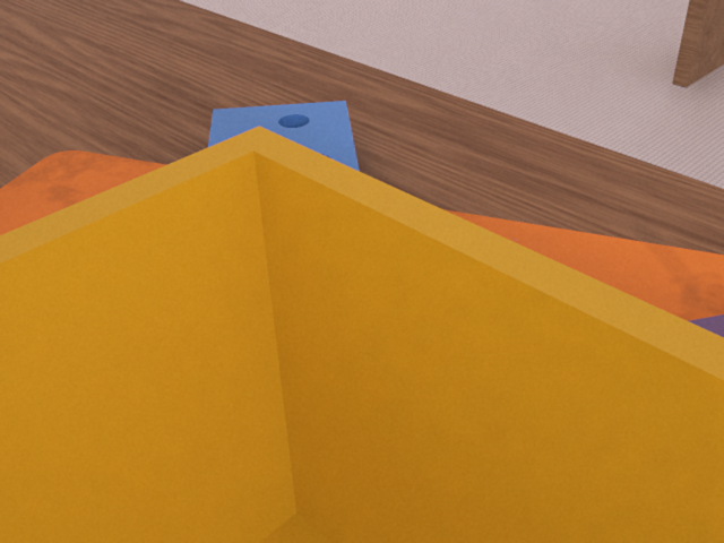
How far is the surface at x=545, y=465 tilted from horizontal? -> Approx. 90 deg
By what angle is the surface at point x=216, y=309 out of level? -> Approx. 90 deg
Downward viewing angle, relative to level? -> Approx. 36 deg
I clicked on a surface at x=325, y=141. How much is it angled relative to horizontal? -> Approx. 0 deg
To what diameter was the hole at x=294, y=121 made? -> Approx. 2 cm
